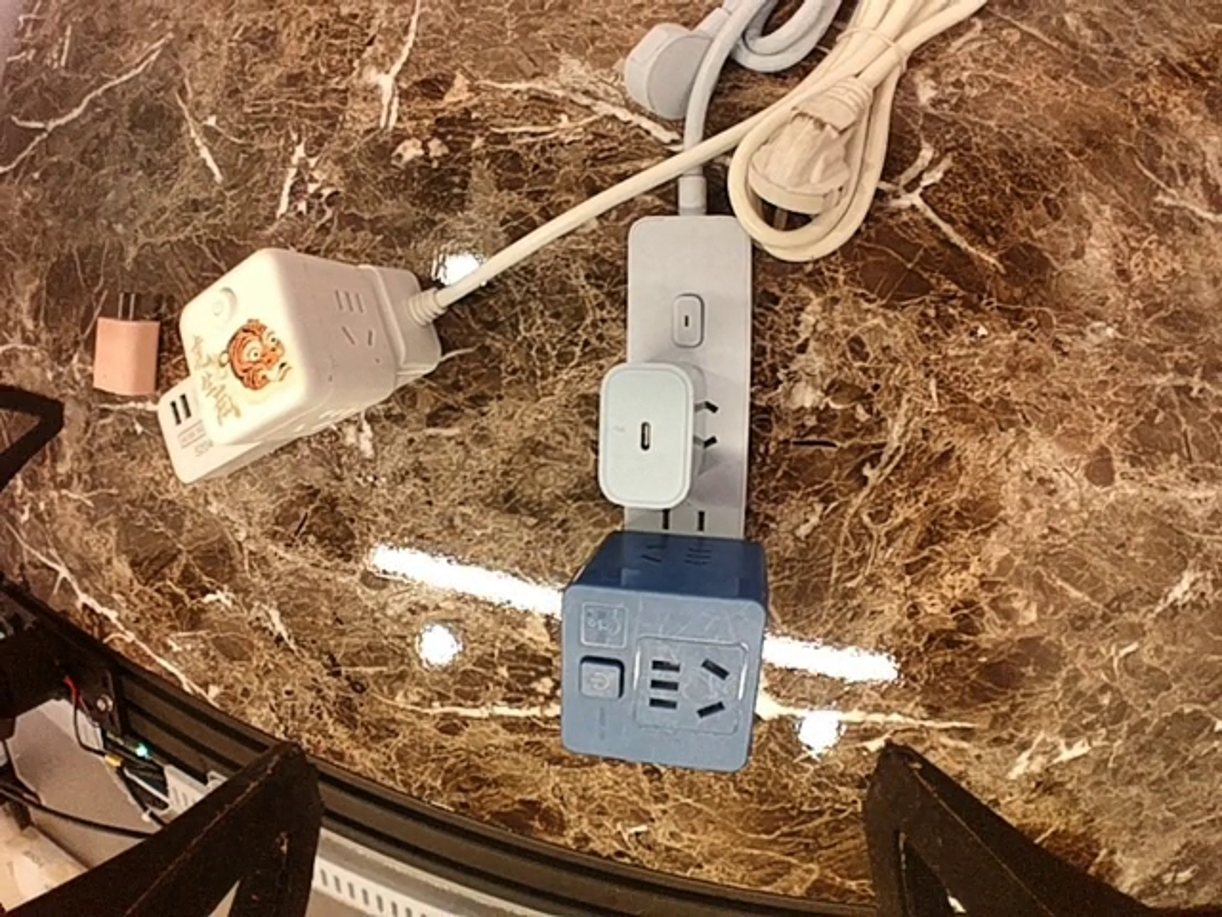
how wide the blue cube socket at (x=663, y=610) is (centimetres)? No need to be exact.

6

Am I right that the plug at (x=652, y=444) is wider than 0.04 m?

no

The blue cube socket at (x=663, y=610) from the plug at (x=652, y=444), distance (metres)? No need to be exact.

0.05

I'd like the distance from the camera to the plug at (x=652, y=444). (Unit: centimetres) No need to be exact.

19

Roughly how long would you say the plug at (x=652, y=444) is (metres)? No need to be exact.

0.04

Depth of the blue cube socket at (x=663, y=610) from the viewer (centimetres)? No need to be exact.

18

